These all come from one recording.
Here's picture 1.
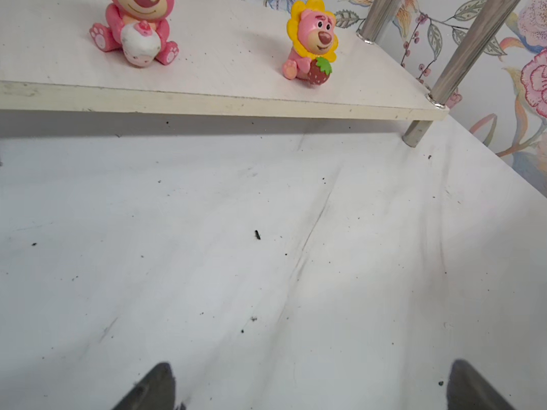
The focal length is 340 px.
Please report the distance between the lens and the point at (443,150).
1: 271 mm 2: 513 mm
2
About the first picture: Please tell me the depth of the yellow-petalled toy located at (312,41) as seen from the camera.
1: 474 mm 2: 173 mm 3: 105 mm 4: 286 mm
4
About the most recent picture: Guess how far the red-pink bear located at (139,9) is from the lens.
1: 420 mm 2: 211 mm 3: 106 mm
2
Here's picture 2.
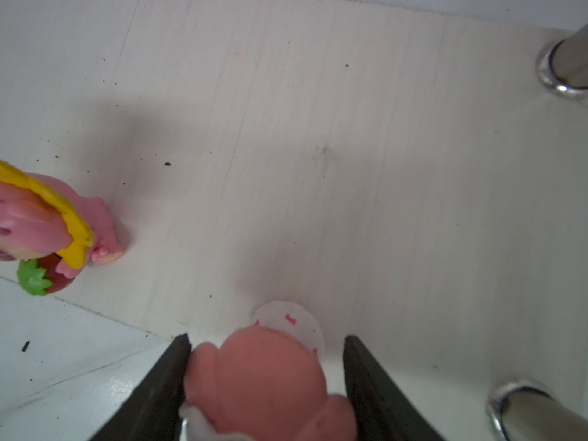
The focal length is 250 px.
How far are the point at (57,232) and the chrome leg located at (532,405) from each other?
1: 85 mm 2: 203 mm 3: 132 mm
2
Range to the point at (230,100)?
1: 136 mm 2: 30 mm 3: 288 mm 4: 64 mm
1
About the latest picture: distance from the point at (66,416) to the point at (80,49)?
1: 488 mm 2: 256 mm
2
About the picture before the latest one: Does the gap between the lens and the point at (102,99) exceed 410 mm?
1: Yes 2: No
2
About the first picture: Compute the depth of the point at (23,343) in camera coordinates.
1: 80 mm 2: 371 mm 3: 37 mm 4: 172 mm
4
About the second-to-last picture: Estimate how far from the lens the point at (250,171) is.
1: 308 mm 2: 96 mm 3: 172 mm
1
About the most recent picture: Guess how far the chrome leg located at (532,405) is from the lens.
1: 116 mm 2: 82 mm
1
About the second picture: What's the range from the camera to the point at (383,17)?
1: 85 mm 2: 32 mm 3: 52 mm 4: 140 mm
4
